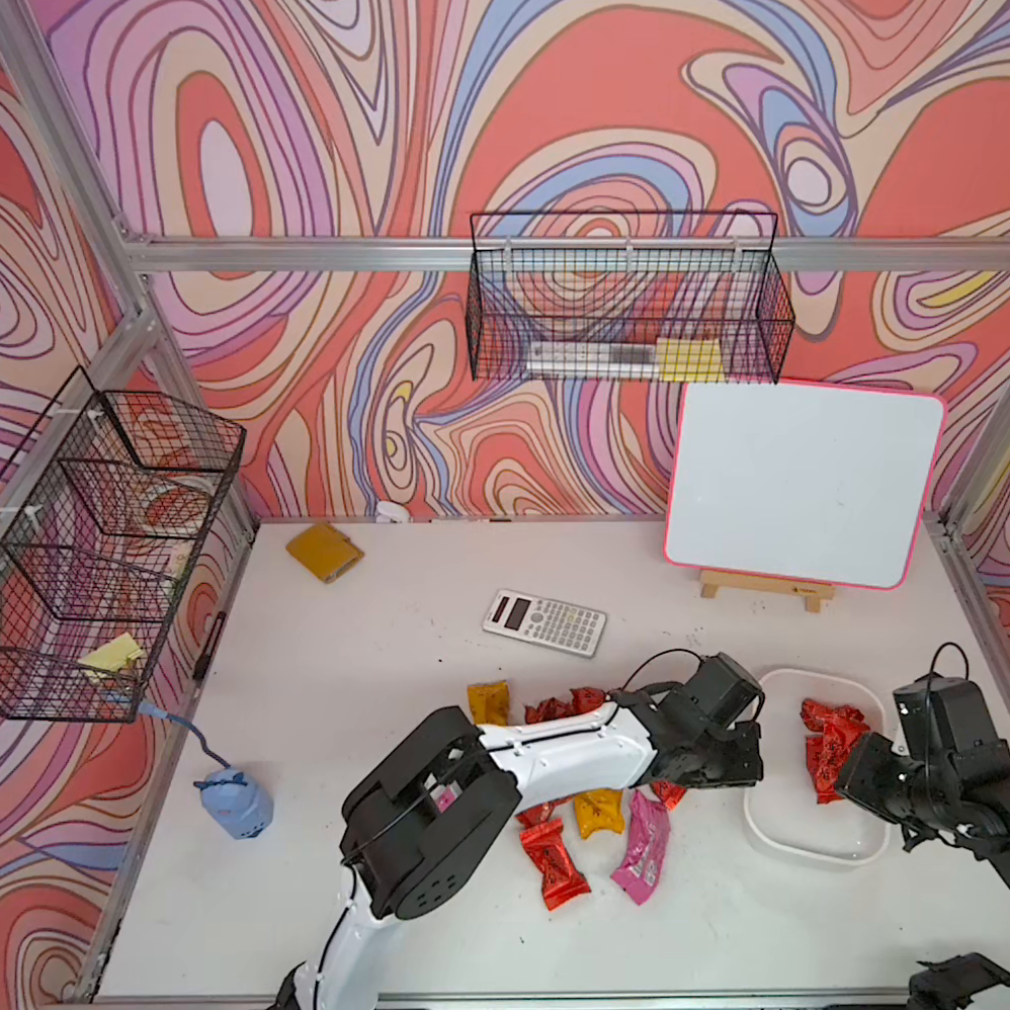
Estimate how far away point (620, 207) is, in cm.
90.3
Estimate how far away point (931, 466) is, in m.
1.00
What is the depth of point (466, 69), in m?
0.79
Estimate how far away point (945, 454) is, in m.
1.18
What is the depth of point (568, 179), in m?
0.87
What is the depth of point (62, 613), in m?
0.77
